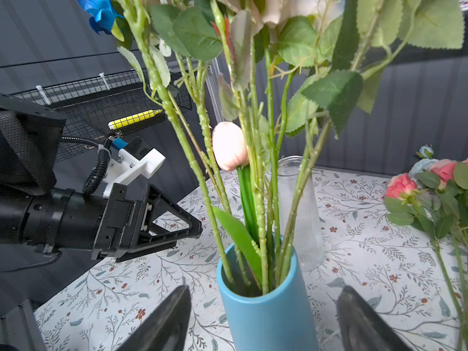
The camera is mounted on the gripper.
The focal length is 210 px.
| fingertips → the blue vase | 8.2 cm |
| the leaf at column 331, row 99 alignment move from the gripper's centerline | Right 3.3 cm, up 7.5 cm |
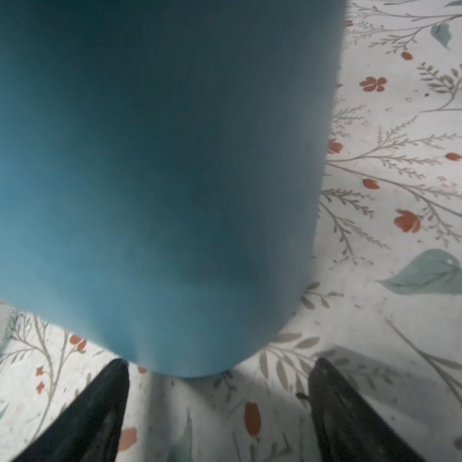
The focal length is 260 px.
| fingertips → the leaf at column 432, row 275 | 9.5 cm |
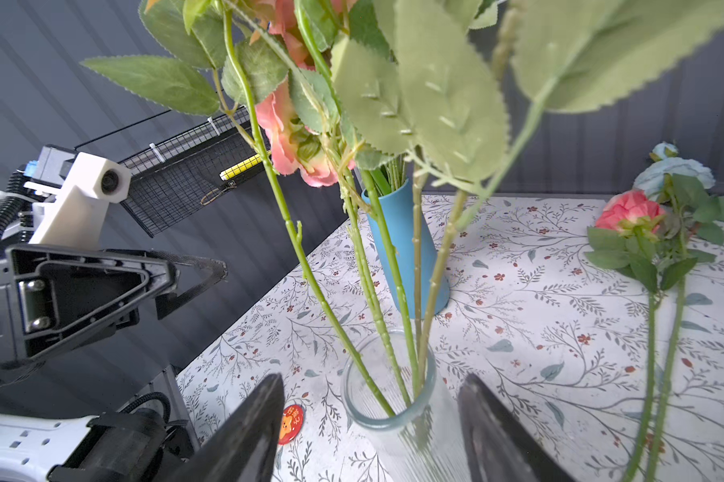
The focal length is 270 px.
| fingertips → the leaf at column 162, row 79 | 16.7 cm |
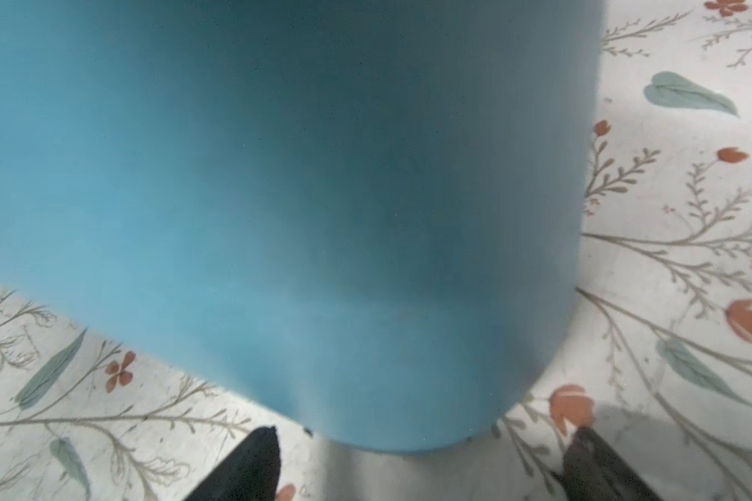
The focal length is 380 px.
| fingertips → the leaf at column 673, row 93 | 15.0 cm |
